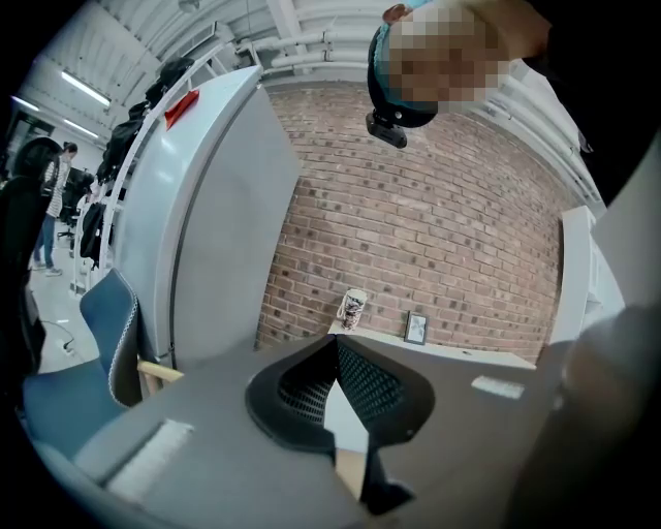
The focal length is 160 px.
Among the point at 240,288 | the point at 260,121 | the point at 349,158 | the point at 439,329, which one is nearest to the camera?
the point at 260,121

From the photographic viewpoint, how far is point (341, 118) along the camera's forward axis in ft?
2.673

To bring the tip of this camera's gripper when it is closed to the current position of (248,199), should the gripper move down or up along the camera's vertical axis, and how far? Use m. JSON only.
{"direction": "up", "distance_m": 0.255}

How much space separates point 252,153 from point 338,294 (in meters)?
0.682

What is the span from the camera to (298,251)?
0.800 metres

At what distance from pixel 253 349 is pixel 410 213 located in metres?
1.099

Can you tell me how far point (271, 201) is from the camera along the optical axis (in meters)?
0.595

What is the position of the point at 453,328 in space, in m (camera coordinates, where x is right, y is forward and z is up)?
(0.646, 0.668, -0.360)

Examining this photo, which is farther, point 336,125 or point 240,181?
point 336,125

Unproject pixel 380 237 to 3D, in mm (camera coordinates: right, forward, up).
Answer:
(239, 748, 115)

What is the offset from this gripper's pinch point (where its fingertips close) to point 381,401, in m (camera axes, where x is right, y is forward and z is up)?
(0.014, -0.056, -0.009)

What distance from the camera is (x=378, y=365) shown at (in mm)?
60

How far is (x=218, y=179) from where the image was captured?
0.326m

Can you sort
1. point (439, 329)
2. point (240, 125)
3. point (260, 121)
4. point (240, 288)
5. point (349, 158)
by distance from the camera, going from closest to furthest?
point (240, 125) → point (260, 121) → point (240, 288) → point (439, 329) → point (349, 158)

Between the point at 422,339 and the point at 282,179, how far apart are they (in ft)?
3.220

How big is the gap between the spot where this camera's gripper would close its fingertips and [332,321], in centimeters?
69.7

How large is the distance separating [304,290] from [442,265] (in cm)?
72.1

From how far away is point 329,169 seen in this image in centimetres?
80.2

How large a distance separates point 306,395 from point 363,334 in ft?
2.211

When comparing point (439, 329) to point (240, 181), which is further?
point (439, 329)

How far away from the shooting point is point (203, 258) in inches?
13.98

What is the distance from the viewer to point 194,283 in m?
0.336

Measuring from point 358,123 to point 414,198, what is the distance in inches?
24.01

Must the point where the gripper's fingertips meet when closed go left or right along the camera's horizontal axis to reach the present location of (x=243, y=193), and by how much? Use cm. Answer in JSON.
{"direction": "left", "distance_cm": 28.8}

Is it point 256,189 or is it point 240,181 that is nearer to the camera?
point 240,181

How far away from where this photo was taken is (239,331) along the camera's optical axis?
579 mm

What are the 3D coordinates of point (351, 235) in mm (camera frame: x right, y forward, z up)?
(97, 768, 126)
